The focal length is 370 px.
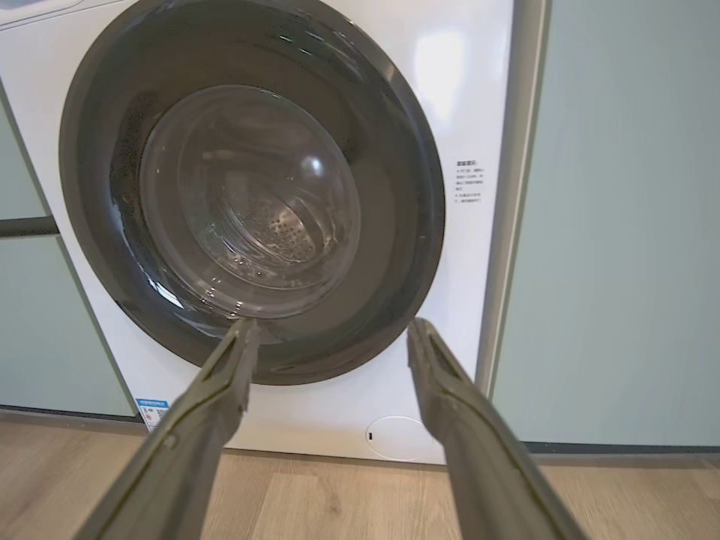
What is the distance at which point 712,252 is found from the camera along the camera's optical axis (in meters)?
0.485

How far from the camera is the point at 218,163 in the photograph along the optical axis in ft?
1.555

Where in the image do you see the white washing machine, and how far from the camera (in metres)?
(458, 98), 0.409 metres

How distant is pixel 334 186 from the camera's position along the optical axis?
465 mm

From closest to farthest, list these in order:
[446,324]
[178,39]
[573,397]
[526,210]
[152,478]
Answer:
[152,478] → [178,39] → [526,210] → [446,324] → [573,397]

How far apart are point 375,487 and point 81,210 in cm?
64.0

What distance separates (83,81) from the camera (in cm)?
38.9

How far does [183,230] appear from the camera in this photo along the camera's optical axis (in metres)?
0.518

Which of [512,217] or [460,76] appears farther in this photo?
[512,217]

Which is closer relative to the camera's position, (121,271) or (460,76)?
(460,76)

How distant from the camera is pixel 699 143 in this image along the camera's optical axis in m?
0.430

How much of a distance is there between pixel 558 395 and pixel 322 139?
0.520 metres

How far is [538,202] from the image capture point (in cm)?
46.7

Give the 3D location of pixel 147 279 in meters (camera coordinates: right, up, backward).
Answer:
(-0.316, -0.014, -0.524)

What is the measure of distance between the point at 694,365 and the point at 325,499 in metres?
0.606

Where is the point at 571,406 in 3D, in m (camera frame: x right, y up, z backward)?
(0.329, -0.213, -0.604)

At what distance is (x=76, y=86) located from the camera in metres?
0.393

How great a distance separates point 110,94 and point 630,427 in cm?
88.0

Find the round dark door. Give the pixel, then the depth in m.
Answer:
(248, 196), 0.493 m
